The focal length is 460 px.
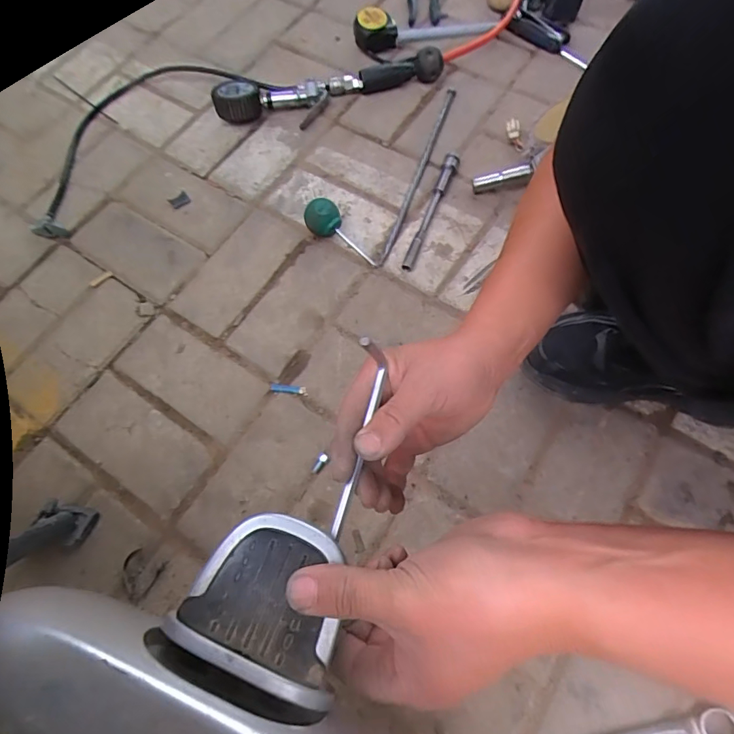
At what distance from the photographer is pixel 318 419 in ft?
1.757

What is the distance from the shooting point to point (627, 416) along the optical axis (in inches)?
20.34

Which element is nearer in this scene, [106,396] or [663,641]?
[663,641]

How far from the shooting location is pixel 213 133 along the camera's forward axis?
0.704m

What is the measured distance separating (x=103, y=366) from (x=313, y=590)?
485 millimetres

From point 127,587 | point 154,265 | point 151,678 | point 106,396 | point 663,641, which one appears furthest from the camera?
point 154,265

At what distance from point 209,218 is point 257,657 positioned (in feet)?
1.934

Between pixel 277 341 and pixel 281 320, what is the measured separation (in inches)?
1.14

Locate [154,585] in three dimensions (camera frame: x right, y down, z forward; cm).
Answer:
(-22.1, 22.8, 47.4)

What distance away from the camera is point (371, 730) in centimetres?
22.2

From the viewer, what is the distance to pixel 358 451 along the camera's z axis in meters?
0.262

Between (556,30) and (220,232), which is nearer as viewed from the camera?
(220,232)

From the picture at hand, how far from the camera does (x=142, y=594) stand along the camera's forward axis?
47.1cm

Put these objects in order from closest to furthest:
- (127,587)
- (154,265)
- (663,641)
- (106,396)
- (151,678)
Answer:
(663,641) → (151,678) → (127,587) → (106,396) → (154,265)

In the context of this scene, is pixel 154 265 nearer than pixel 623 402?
No

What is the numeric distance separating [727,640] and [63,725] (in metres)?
0.259

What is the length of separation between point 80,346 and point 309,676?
1.743 ft

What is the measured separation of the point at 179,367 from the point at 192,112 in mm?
441

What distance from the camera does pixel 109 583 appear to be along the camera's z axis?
1.558ft

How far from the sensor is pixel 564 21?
0.739 meters

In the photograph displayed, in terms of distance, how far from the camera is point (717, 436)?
499 mm

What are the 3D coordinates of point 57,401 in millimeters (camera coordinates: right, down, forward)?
(-378, 43, 555)

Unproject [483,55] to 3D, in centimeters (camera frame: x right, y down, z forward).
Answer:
(18.4, -49.5, 72.3)
